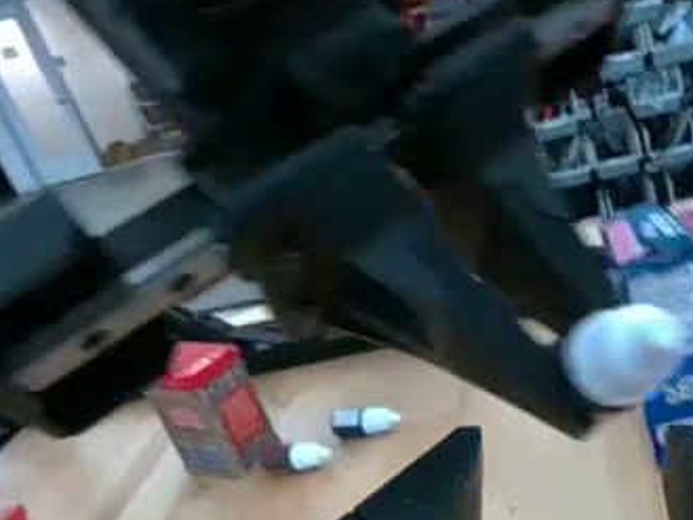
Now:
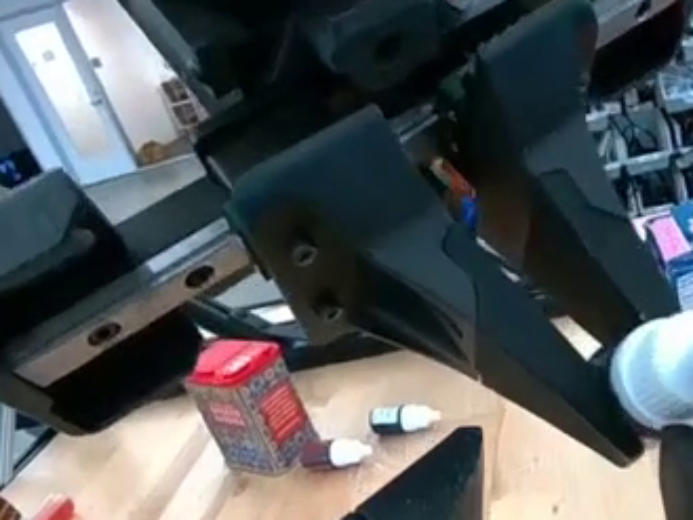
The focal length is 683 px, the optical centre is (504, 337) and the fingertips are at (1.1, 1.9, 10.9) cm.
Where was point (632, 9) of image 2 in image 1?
[571, 29]
